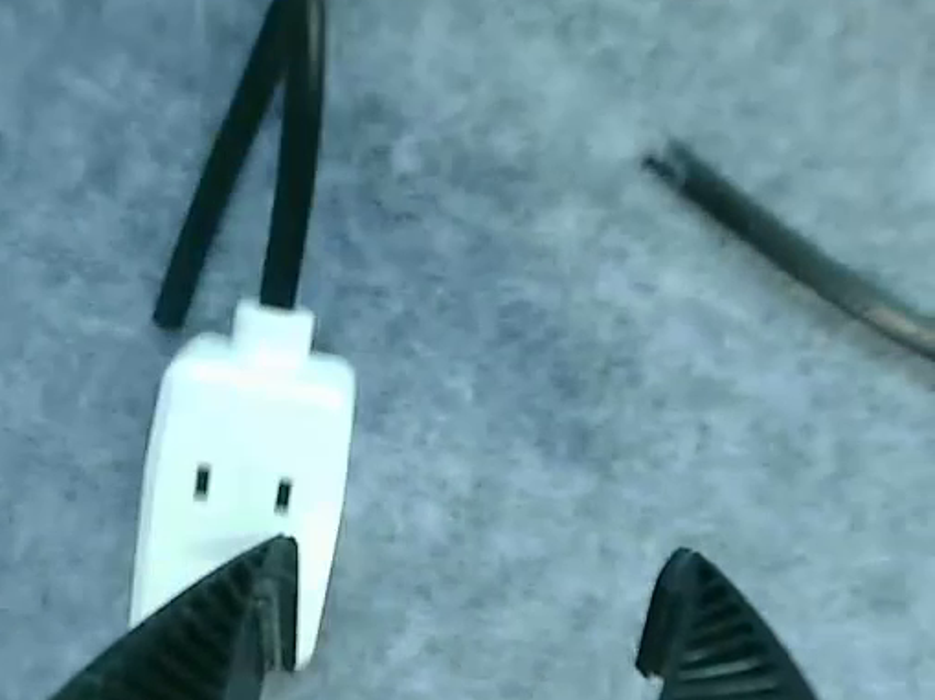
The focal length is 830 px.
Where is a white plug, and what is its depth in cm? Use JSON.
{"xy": [256, 408], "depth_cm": 12.1}
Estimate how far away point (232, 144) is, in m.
0.13
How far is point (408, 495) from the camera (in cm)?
14.2
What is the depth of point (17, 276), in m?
0.14
